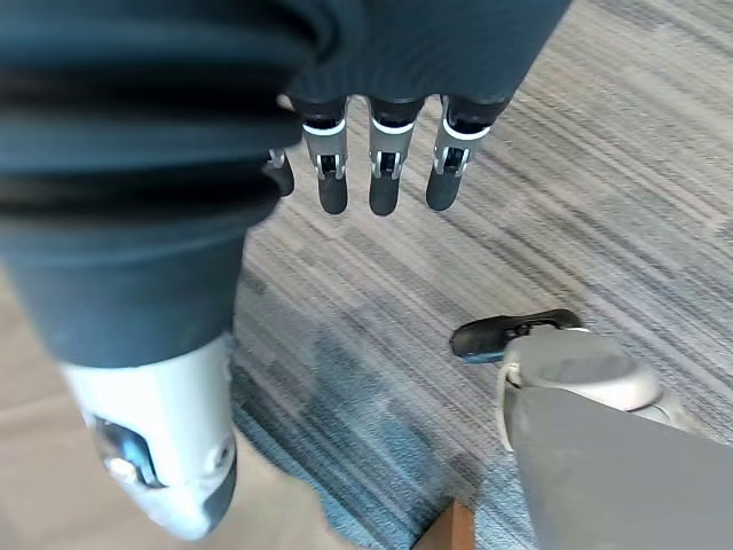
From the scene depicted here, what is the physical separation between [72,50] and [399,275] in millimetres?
529

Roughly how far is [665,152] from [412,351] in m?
0.451

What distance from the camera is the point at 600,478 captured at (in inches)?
6.63

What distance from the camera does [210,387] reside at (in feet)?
0.246

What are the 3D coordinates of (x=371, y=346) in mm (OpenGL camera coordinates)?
(24, -97, -575)

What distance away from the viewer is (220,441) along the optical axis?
3.26 inches

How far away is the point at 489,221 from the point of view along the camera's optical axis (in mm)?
520

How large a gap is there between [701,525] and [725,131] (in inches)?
22.71

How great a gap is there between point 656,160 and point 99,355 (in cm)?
64.4

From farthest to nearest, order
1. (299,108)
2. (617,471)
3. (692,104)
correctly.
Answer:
(692,104) → (617,471) → (299,108)

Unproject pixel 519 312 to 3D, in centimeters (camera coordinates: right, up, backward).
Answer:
(24.2, -3.6, -51.6)

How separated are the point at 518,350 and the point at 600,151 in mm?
345

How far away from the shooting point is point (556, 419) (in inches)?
8.66

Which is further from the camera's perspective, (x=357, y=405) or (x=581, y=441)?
(x=357, y=405)

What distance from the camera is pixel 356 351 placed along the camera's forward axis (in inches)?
22.90

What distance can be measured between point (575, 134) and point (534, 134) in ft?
0.181

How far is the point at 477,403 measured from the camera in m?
0.542

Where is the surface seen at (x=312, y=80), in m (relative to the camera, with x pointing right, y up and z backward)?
(-0.009, 0.040, -0.067)

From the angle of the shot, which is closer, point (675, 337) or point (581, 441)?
point (581, 441)

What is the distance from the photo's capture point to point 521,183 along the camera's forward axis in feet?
1.666

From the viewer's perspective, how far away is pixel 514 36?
62 mm

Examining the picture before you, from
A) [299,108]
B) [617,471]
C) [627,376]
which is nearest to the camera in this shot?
[299,108]
